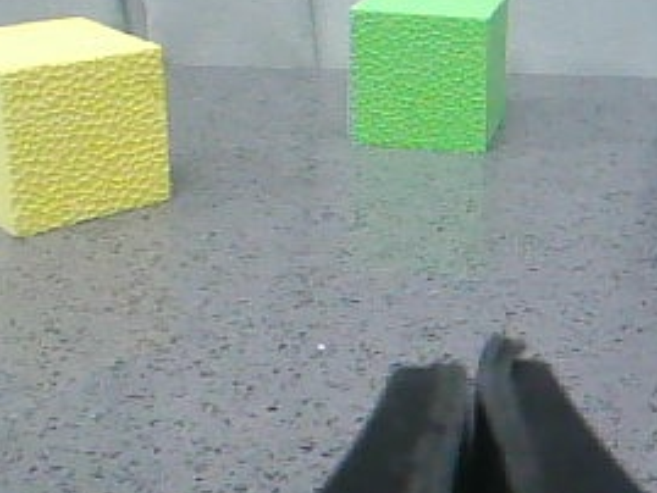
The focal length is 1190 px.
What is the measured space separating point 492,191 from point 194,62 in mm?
243

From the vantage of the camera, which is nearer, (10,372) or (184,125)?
(10,372)

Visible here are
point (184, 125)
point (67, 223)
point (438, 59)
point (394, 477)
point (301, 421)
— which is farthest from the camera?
point (184, 125)

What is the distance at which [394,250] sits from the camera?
1.365 feet

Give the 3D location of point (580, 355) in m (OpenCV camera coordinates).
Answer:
(0.072, 0.032, 0.343)

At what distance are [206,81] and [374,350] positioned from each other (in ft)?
1.01

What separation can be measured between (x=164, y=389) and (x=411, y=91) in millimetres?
218

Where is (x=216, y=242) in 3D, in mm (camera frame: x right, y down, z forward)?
(-39, -2, 426)

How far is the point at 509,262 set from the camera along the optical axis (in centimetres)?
40.5

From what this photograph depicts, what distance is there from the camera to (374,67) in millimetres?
507

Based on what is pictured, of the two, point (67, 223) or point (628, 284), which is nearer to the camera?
point (628, 284)

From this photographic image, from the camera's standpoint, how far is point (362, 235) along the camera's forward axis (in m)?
0.43

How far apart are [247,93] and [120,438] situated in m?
0.31

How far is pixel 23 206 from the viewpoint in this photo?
0.43m

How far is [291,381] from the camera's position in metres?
0.33

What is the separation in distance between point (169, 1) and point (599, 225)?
0.990 ft

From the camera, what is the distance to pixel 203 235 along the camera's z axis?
1.414ft

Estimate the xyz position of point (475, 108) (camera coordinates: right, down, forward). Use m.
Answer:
(0.062, -0.058, 0.502)

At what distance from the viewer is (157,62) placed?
0.44m

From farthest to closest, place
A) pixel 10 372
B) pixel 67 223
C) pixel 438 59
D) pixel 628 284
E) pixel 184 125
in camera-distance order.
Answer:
pixel 184 125
pixel 438 59
pixel 67 223
pixel 628 284
pixel 10 372

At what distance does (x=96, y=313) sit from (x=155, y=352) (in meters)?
0.03

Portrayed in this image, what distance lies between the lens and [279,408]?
0.32 m

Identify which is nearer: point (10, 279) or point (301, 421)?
point (301, 421)
